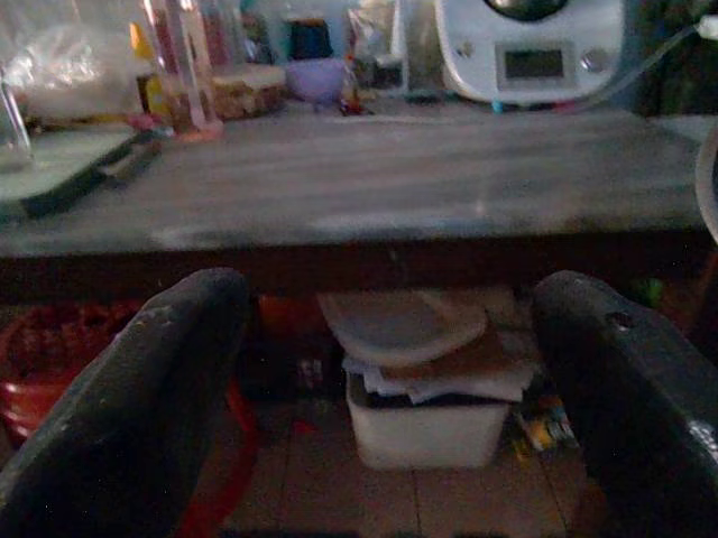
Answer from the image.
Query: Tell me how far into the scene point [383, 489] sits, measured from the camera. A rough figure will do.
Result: Roughly 35 inches.
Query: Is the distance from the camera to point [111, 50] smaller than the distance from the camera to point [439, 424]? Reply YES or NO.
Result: YES
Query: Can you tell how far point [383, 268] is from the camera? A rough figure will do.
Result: Around 15 inches.
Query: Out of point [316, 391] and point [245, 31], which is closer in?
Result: Point [245, 31], by the look of it.
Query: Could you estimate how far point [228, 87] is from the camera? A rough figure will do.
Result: I'd say 26 inches.
